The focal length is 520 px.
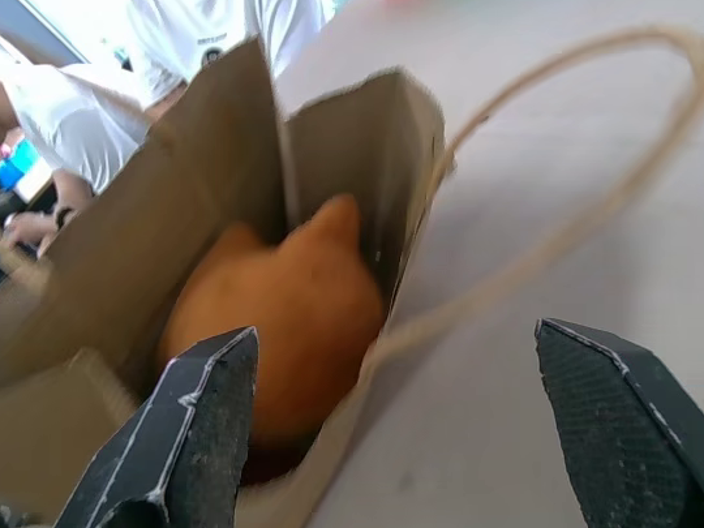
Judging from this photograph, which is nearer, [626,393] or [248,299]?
[626,393]

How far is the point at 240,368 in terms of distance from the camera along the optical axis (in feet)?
0.280

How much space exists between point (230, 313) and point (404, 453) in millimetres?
95

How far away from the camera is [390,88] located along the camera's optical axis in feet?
0.763

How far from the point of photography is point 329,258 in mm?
227

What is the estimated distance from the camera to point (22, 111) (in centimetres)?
104.4

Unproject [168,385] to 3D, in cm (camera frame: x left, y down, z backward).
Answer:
(2.7, 1.8, -7.4)

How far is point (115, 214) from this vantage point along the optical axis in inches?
8.34

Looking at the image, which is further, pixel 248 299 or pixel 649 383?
pixel 248 299

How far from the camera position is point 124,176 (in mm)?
214

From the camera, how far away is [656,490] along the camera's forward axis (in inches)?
2.47

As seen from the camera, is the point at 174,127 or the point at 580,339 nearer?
the point at 580,339

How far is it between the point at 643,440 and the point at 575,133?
23.9 cm

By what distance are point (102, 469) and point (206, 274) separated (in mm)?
181

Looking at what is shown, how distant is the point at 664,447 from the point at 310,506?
18.9 cm

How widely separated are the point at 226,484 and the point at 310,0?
3.378 feet

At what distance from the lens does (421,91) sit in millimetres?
212

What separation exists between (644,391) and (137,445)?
66mm

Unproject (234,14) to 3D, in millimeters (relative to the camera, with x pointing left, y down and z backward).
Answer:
(221, -468, -973)

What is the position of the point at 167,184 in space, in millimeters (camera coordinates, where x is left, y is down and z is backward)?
(82, -35, -229)

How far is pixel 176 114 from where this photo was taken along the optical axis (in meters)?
0.229
